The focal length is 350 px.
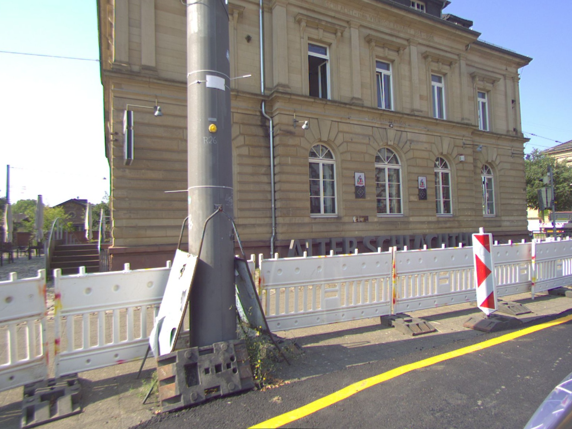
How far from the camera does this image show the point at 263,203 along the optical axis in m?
12.5

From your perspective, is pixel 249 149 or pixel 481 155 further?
pixel 481 155

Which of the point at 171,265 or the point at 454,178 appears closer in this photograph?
the point at 171,265

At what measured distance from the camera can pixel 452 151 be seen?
16481mm

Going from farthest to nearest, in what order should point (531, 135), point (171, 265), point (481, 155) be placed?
point (531, 135) → point (481, 155) → point (171, 265)

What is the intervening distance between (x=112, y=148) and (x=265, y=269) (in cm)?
576

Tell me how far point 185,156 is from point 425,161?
10.3 meters

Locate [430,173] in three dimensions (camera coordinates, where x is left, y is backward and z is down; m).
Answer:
(-6.37, -15.67, -1.75)

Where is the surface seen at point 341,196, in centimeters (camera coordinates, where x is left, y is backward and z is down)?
(-211, -1361, -65)

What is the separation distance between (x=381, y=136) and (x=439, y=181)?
14.8 ft

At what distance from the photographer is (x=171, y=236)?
11.1 metres

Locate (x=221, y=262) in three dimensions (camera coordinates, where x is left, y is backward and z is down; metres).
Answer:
(2.17, -11.88, 1.56)

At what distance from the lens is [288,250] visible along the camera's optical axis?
1230 centimetres

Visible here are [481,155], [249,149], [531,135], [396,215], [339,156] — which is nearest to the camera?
[249,149]

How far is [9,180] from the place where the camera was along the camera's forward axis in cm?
3962

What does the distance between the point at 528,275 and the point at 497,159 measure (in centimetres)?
1413

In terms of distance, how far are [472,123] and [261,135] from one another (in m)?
10.7

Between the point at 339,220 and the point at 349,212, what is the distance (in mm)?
569

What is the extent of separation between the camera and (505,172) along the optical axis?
62.3 ft

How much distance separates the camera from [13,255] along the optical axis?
23574mm

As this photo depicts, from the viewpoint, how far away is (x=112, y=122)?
1036 cm

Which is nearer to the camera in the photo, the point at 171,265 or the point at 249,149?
the point at 171,265

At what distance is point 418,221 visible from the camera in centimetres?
1525
